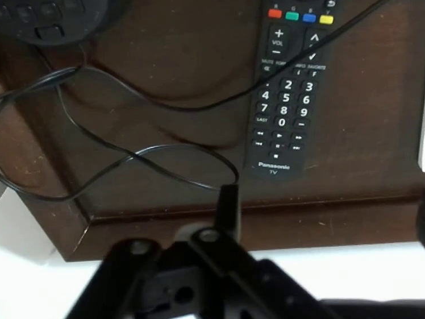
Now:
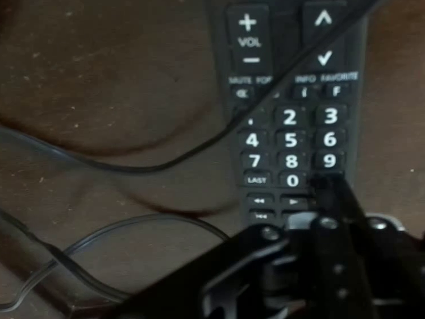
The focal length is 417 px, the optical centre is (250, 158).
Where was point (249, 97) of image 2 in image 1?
[270, 71]
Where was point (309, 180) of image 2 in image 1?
[290, 123]
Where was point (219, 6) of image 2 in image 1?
[266, 23]
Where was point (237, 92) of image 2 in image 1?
[264, 67]
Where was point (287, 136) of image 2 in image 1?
[285, 95]
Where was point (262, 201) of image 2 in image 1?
[262, 133]
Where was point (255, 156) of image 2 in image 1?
[265, 105]
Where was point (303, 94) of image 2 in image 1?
[298, 73]
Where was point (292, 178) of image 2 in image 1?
[282, 120]
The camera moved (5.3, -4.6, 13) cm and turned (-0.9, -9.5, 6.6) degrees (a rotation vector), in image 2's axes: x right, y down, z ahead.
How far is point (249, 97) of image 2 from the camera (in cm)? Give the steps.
Same point in image 1: (270, 71)
Lens distortion: small
Without the rotation = (270, 71) rotated by (0.9, 9.5, -6.6) degrees = (330, 57)
Parallax in x = 330 - 249 = 81 px
Pixels from centre = 330 - 250 = 80 px
Depth = (focal length * move right - pixels from centre * move ahead) / parallax = (417 * 5.3 - 80 * 13) / 81 = (2210.1 - 1040) / 81 = 1170.1 / 81 = 14.4 cm
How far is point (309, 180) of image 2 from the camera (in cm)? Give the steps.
Same point in image 1: (290, 123)
Lens distortion: small
Without the rotation = (290, 123) rotated by (0.9, 9.5, -6.6) degrees = (357, 107)
Parallax in y = 107 - 180 = -73 px
Pixels from centre = 107 - 158 = -51 px
Depth = (focal length * move down - pixels from centre * move ahead) / parallax = (417 * (-4.6) - (-51) * 13) / (-73) = (-1918.2 - (-663)) / (-73) = -1255.2 / (-73) = 17.2 cm
